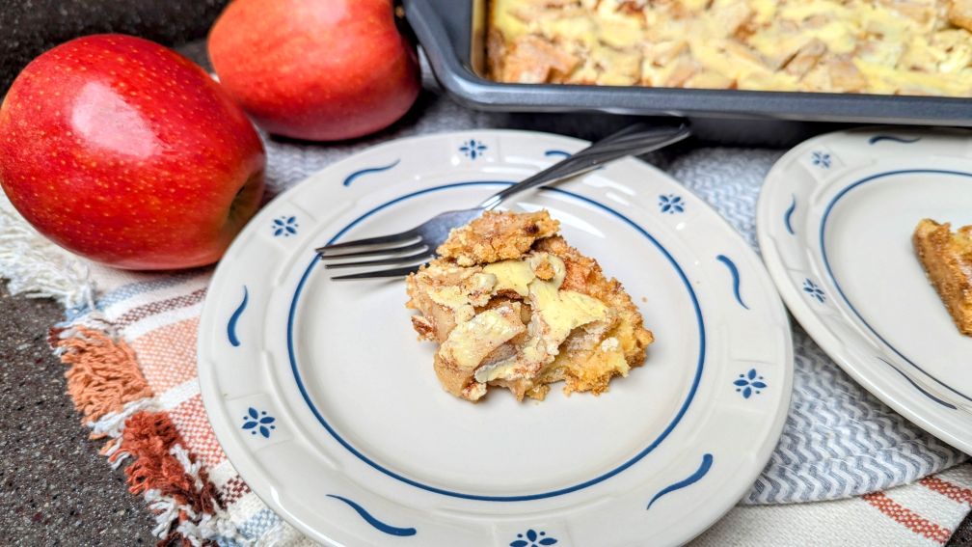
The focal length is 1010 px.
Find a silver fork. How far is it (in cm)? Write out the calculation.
Location: (443, 223)
Endpoints: (332, 279), (685, 123)
Apparent span = sqrt((685 - 332)^2 + (279 - 123)^2) = 386 px
Real span: about 16.4 cm
Distance = focal length * real span / apparent span = 1010 * 16.4 / 386 = 42.9 cm
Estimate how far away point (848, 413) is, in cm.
38.2
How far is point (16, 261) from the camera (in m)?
0.43
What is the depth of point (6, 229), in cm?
44.3
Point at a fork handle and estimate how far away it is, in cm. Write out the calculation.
Location: (596, 157)
Endpoints: (479, 205), (686, 124)
Apparent span = sqrt((686 - 479)^2 + (205 - 124)^2) = 222 px
Real span: about 9.7 cm
Distance = focal length * real span / apparent span = 1010 * 9.7 / 222 = 44.1 cm
